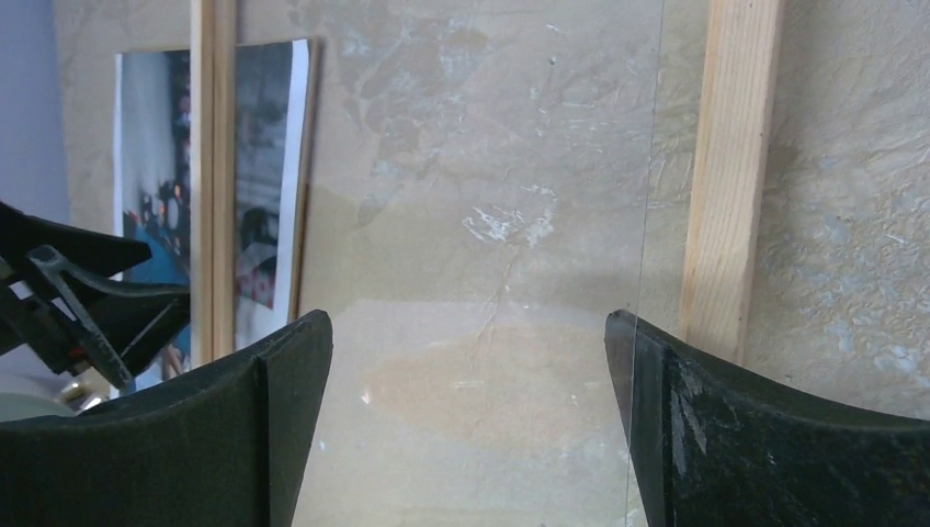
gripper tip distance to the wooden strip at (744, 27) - 117 millimetres
